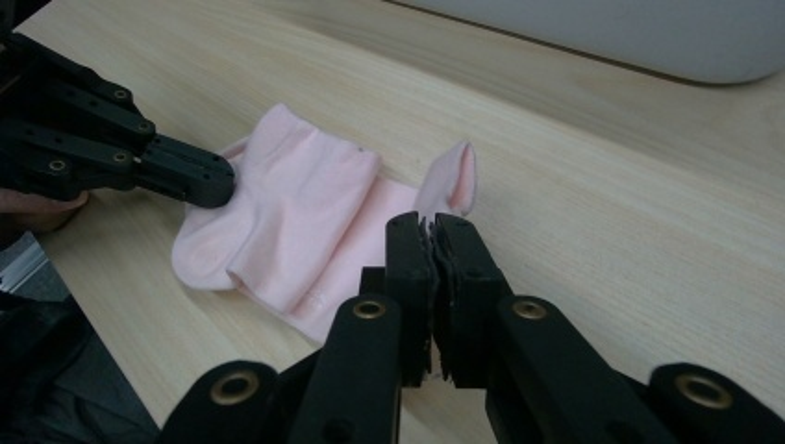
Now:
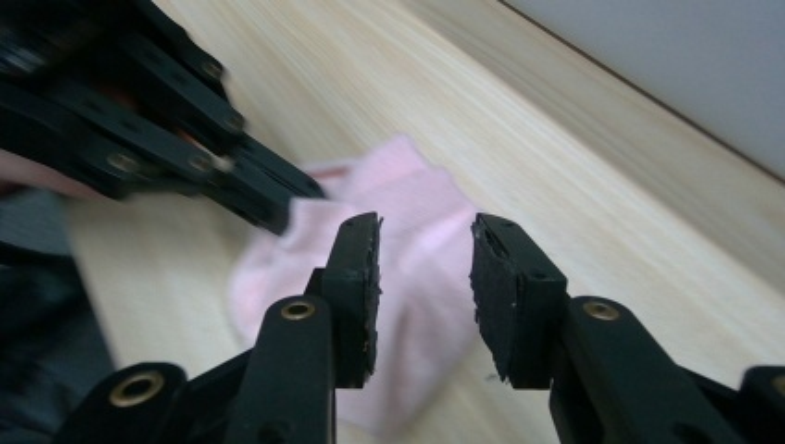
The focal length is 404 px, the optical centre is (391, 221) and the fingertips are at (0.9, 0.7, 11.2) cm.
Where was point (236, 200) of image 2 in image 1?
[155, 179]
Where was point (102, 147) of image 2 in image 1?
[43, 159]
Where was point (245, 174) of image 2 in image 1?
[158, 159]
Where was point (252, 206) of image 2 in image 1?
[171, 182]
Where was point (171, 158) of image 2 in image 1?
[97, 157]
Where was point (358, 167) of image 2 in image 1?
[251, 138]
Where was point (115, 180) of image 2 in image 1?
[57, 180]
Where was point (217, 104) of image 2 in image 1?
[129, 117]
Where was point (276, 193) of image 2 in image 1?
[187, 168]
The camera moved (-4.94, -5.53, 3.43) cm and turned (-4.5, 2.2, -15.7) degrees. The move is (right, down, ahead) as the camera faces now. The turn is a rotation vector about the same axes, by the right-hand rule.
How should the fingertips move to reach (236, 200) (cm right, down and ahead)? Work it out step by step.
In image 1: (155, 179)
Lens distortion: small
Without the rotation = (155, 179) rotated by (4.5, -2.2, 15.7) degrees = (155, 78)
Disparity in y = 78 − 200 = -122 px
Pixels from centre = 78 − 221 = -143 px
Depth = (focal length × move down − pixels from centre × move ahead) ÷ disparity = (404 × (-5.53) − (-143) × 3.43) ÷ (-122) = (-2234.12 − (-490.49)) ÷ (-122) = -1743.63 ÷ (-122) = 14.3 cm
Right of the camera = (x − centre x) × depth ÷ focal length = (236 − 391) × 14.3 ÷ 404 = -5.5 cm
Down from the camera = (y − centre y) × depth ÷ focal length = (200 − 221) × 14.3 ÷ 404 = -0.7 cm
Offset = (right, down, depth) − fingertips = (-5.5, -0.7, 14.3) − (0.9, 0.7, 11.2) = (-6.4, -1.4, 3.1) cm
Would the fingertips close on that exact spot? no
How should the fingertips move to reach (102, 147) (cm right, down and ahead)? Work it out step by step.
In image 1: (43, 159)
Lens distortion: small
Without the rotation = (43, 159) rotated by (4.5, -2.2, 15.7) degrees = (42, 23)
Disparity in y = 23 − 147 = -124 px
Pixels from centre = 23 − 221 = -198 px
Depth = (focal length × move down − pixels from centre × move ahead) ÷ disparity = (404 × (-5.53) − (-198) × 3.43) ÷ (-124) = (-2234.12 − (-679.14)) ÷ (-124) = -1554.98 ÷ (-124) = 12.5 cm
Right of the camera = (x − centre x) × depth ÷ focal length = (102 − 391) × 12.5 ÷ 404 = -8.9 cm
Down from the camera = (y − centre y) × depth ÷ focal length = (147 − 221) × 12.5 ÷ 404 = -2.3 cm
Offset = (right, down, depth) − fingertips = (-8.9, -2.3, 12.5) − (0.9, 0.7, 11.2) = (-9.8, -3.0, 1.3) cm
Would the fingertips close on that exact spot? no
